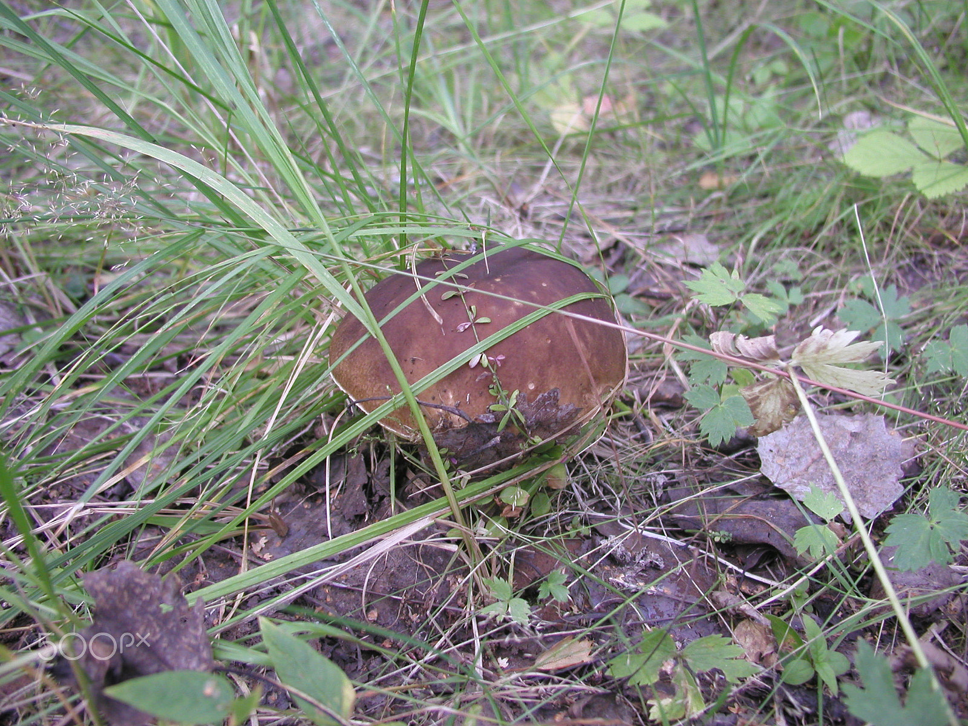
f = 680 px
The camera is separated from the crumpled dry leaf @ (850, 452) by 303 mm.
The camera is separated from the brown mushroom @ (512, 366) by 259 mm.
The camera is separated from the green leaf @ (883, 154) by 392 mm.
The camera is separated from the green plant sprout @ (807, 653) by 248 mm.
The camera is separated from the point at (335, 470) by 320 mm.
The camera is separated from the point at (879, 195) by 411 mm.
